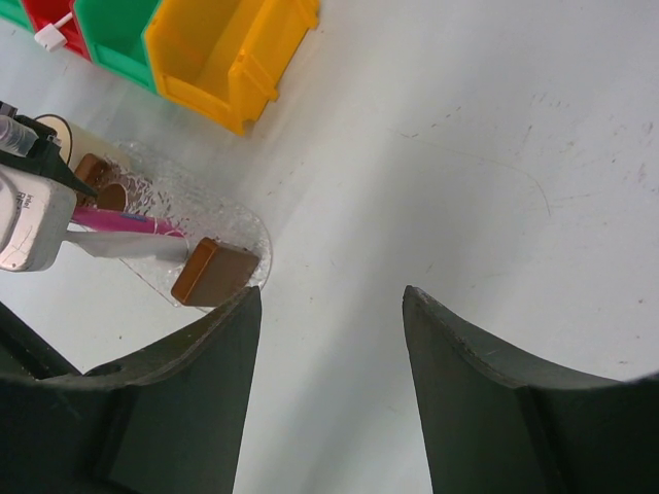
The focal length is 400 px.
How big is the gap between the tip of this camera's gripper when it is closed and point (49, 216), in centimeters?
12.8

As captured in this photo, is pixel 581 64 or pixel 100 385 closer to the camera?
pixel 100 385

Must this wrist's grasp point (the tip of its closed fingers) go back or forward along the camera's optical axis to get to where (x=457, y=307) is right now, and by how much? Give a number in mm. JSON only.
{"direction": "forward", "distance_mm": 194}

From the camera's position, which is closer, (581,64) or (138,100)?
(581,64)

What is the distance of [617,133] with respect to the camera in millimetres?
326

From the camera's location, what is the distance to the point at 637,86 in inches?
12.84

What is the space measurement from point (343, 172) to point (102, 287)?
0.31m

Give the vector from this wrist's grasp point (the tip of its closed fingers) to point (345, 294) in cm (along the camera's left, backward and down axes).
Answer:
(-1.2, -22.6, 2.5)

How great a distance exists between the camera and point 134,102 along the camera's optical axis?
1.627 ft

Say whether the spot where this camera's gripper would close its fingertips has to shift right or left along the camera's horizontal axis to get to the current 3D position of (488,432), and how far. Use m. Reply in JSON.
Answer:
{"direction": "right", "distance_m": 0.028}

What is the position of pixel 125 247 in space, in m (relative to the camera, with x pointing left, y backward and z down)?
(0.159, -0.305, -0.002)

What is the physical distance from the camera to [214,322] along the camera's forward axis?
106 millimetres

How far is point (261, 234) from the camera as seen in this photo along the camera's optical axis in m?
0.41

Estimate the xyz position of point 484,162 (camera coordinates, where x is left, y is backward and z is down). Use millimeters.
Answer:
(-133, -355, -77)

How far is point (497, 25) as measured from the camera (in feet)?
1.21

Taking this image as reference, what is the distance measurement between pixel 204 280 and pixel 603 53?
15.32 inches

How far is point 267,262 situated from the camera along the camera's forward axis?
0.41m

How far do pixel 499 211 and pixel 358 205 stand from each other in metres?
0.13

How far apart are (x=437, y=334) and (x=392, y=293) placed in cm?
26.3

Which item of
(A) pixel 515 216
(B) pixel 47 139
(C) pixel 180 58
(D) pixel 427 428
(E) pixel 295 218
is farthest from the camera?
(C) pixel 180 58

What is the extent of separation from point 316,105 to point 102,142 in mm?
238

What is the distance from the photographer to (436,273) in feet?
1.16

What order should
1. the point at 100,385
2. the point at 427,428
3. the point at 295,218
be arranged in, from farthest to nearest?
the point at 295,218 → the point at 427,428 → the point at 100,385

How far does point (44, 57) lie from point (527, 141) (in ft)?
2.10

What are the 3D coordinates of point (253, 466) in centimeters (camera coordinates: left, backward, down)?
(7.6, -37.8, 20.6)

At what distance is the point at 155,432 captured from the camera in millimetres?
63
